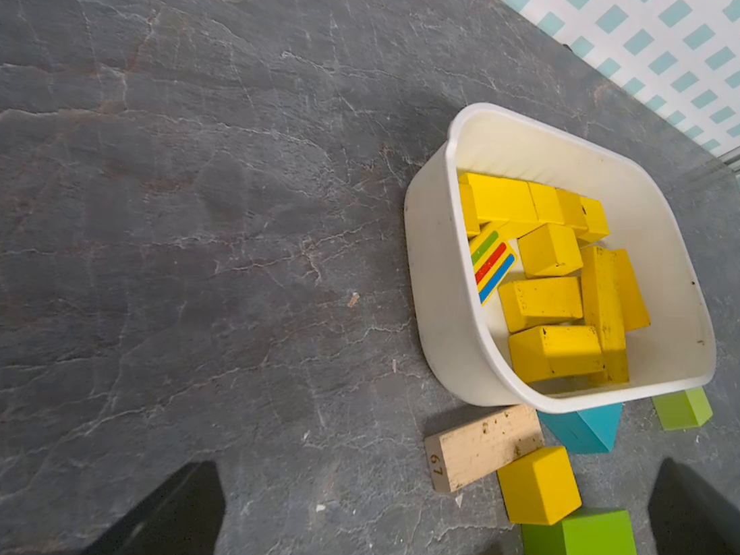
fingers to the tan brick forward along the gripper's pointing direction: 104 mm
required lateral move for the tan brick: right
